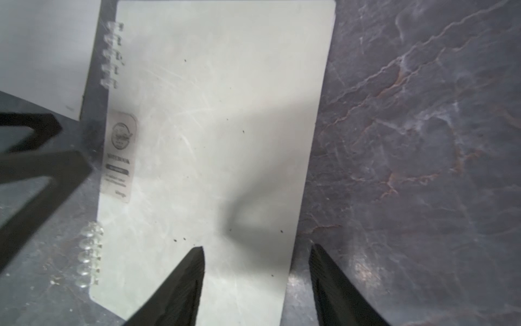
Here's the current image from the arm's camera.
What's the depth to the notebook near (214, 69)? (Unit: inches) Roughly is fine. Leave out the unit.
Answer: 5
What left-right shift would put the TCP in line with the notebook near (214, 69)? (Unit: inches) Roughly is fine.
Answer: left: 1
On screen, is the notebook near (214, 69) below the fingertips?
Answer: no
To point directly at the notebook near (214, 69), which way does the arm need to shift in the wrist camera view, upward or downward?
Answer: up
